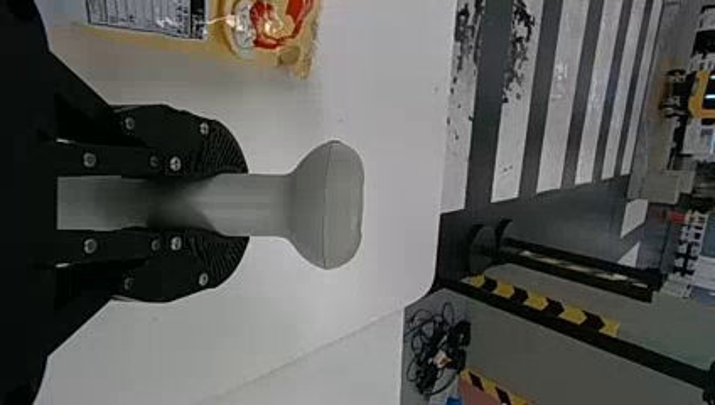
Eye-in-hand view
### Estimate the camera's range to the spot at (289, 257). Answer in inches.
15.3in

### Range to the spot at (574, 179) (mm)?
3410mm

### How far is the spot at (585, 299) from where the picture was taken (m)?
2.046m

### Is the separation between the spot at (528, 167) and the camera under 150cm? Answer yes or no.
no

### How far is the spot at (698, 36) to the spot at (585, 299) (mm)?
7334mm

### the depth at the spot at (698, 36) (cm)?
647.1cm

